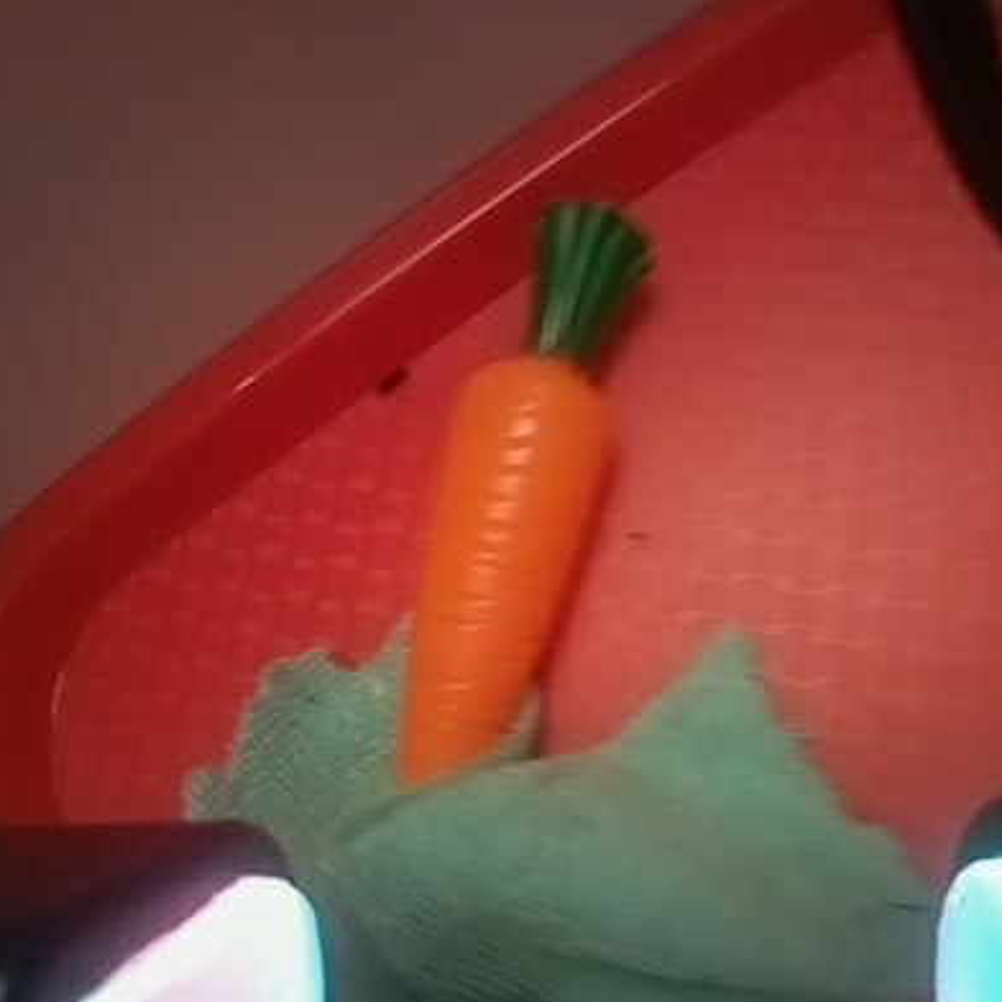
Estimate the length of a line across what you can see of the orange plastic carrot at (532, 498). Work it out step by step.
Real size ~ 2.8 cm
Endpoints: (438, 478), (596, 512)
Size in the image = sqrt((596 - 438)**2 + (512 - 478)**2) = 162 px
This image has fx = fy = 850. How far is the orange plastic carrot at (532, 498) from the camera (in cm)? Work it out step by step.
Distance from the camera = focal length * real size / size in the image = 850 * 2.8 / 162 = 14.7 cm
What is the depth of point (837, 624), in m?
0.151
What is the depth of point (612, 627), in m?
0.157
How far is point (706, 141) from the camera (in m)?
0.173
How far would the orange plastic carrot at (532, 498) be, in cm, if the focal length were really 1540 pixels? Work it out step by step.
Distance from the camera = focal length * real size / size in the image = 1540 * 2.8 / 162 = 26.6 cm
